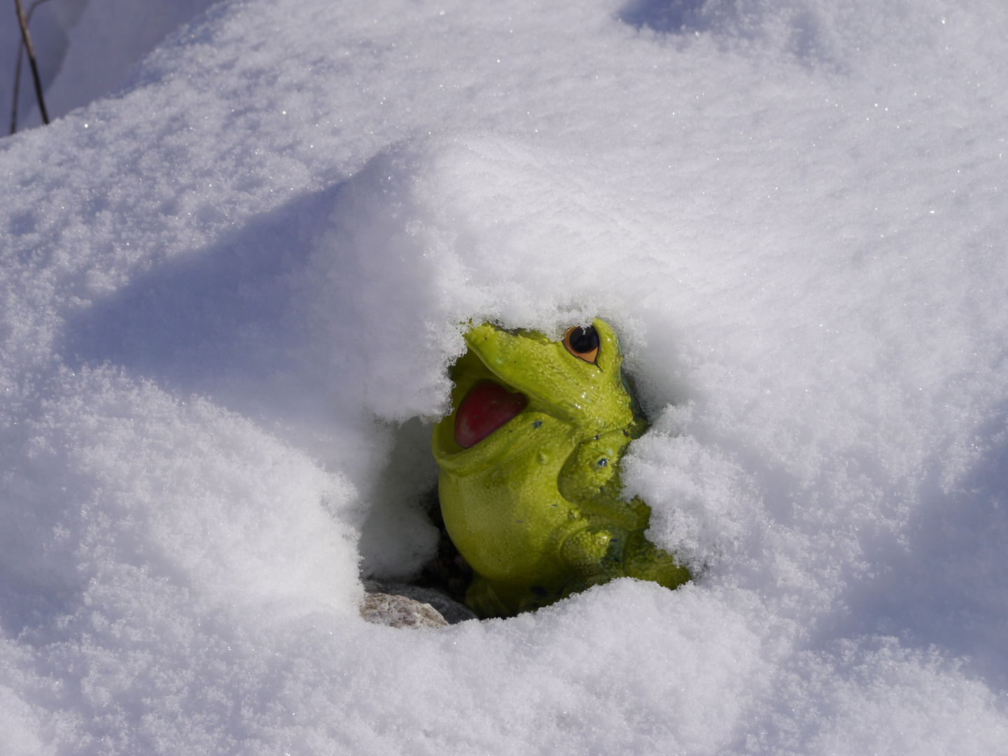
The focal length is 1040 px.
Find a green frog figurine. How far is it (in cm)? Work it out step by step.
Pixel: (543, 469)
Opposite edges: (527, 332), (558, 600)
Size in the image = sqrt((558 - 527)^2 + (600 - 332)^2) = 270 px
True size ≈ 14.5 cm
Distance = focal length * true size / size in the image = 1040 * 14.5 / 270 = 55.9 cm
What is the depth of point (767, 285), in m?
0.567
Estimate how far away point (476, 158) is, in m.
0.549
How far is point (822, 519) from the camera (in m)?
0.509
